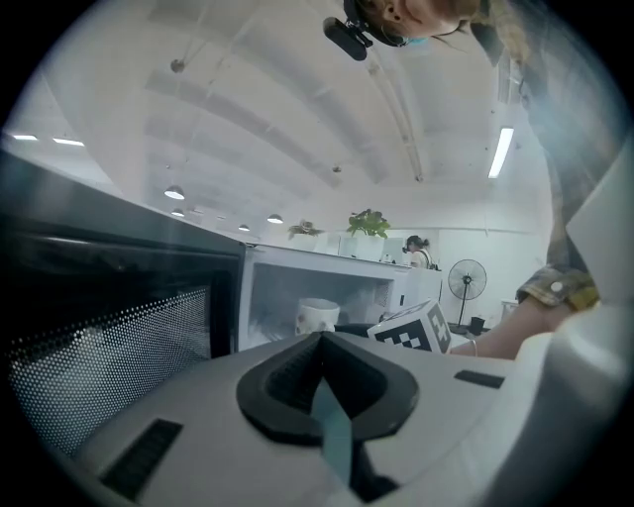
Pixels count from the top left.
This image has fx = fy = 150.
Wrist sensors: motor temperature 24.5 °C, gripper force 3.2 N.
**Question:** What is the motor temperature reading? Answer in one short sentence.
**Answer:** The motor temperature is 24.5 °C.

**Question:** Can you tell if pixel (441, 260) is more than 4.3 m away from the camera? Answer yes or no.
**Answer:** No.

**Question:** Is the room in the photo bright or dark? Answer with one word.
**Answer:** Bright

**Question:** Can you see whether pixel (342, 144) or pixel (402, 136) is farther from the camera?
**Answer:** Pixel (342, 144).

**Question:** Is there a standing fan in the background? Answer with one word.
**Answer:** Yes

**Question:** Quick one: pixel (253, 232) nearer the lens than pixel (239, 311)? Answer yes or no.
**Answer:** No.

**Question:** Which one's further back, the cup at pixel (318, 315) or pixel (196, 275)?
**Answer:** The cup at pixel (318, 315).

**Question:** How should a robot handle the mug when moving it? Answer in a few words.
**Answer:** Grip it gently and keep it upright.

